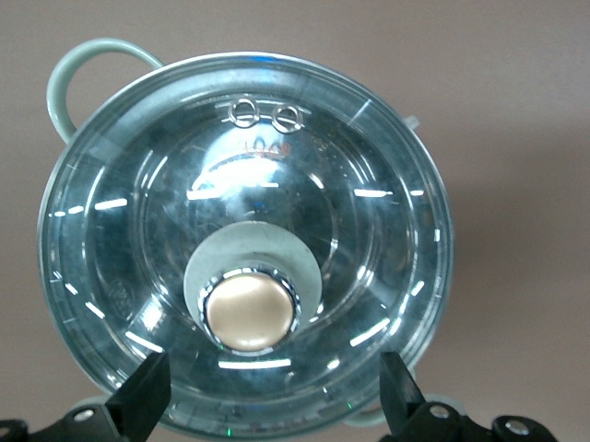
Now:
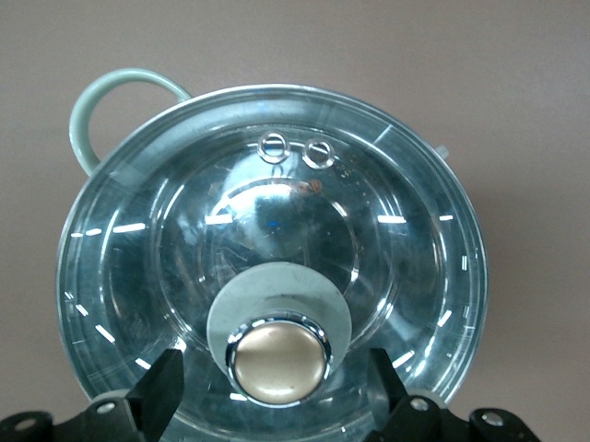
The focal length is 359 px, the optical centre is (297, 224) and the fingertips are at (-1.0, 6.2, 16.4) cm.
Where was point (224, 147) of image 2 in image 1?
[202, 119]
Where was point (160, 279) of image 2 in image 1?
[144, 253]
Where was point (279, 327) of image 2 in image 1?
[250, 279]
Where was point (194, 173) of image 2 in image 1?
[174, 146]
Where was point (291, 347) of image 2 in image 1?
[261, 297]
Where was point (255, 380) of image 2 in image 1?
[227, 328]
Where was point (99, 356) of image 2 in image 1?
[90, 332]
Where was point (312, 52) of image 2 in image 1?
[290, 28]
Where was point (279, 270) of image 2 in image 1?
[251, 228]
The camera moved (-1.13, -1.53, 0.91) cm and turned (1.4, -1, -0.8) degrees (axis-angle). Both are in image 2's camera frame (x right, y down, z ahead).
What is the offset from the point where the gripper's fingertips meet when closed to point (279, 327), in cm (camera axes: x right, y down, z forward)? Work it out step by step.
Same point in image 1: (250, 279)
Lens distortion: small
With the camera's turn undone = (250, 279) rotated by (-1.4, 1, 0.8) degrees = (255, 287)
Parallax in y = 287 - 327 = -40 px
Pixels from centre = 287 - 224 = 63 px
Depth = (focal length * move down - pixels from centre * move ahead) / parallax = (359 * (-1.53) - 63 * 0.91) / (-40) = (-549.27 - 57.33) / (-40) = -606.6 / (-40) = 15.2 cm
Right of the camera = (x - centre x) * depth / focal length = (279 - 297) * 15.2 / 359 = -0.8 cm
Down from the camera = (y - centre y) * depth / focal length = (327 - 224) * 15.2 / 359 = 4.4 cm
Offset = (right, down, depth) - fingertips = (-0.8, 4.4, 15.2) - (-1.0, 6.2, 16.4) = (0.2, -1.8, -1.2) cm
Would closing now pinch that exact spot? no
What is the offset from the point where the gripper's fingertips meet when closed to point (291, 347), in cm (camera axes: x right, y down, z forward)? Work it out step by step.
Same point in image 1: (261, 297)
Lens distortion: small
With the camera's turn undone = (261, 297) rotated by (-1.4, 1, 0.8) degrees = (266, 306)
Parallax in y = 306 - 347 = -41 px
Pixels from centre = 306 - 224 = 82 px
Depth = (focal length * move down - pixels from centre * move ahead) / parallax = (359 * (-1.53) - 82 * 0.91) / (-41) = (-549.27 - 74.62) / (-41) = -623.89 / (-41) = 15.2 cm
Right of the camera = (x - centre x) * depth / focal length = (291 - 297) * 15.2 / 359 = -0.3 cm
Down from the camera = (y - centre y) * depth / focal length = (347 - 224) * 15.2 / 359 = 5.2 cm
Offset = (right, down, depth) - fingertips = (-0.3, 5.2, 15.2) - (-1.0, 6.2, 16.4) = (0.7, -1.0, -1.2) cm
Would closing now pinch that exact spot? maybe
